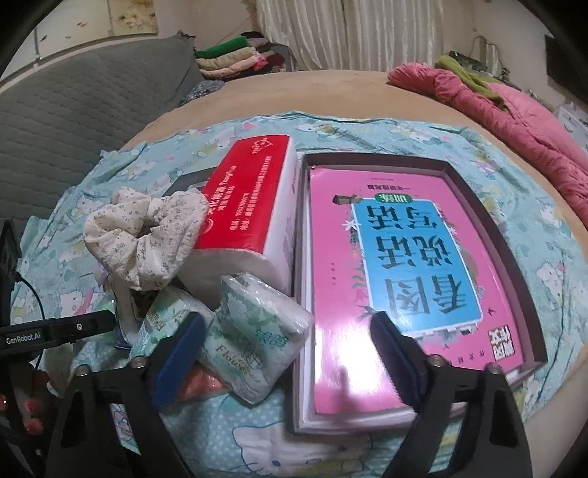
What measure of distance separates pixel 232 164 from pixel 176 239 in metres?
0.11

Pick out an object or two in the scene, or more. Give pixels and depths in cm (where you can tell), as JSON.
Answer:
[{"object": "pink book", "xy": [368, 265], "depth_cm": 20.1}, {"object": "floral tissue pack", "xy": [257, 338], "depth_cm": 11.3}, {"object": "red-and-white tissue pack", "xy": [254, 198], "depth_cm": 15.4}, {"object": "scrunchie", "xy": [147, 239], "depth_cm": 12.2}, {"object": "brown tray", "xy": [488, 222]}]

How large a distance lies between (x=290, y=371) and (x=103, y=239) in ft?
0.52

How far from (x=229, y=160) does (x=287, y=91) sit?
0.77 metres

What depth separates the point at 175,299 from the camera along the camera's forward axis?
0.13 m

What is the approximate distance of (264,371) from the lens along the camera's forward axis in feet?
0.39

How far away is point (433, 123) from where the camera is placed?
0.45m

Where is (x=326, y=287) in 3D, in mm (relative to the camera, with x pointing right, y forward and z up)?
(32, 192, -31)

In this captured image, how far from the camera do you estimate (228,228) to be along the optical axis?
5.38 inches

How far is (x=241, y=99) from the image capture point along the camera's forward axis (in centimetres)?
73.3

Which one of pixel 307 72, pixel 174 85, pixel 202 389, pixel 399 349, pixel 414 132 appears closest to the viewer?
pixel 399 349

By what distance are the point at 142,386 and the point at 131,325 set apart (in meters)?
0.12

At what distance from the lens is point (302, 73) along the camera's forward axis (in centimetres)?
117.8

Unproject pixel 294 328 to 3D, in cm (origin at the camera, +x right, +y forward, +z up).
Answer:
(0.2, 11.1, -3.9)

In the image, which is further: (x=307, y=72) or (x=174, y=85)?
(x=307, y=72)

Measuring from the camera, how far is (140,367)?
0.06 meters

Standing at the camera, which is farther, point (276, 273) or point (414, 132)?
point (414, 132)

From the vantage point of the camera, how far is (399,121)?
450mm
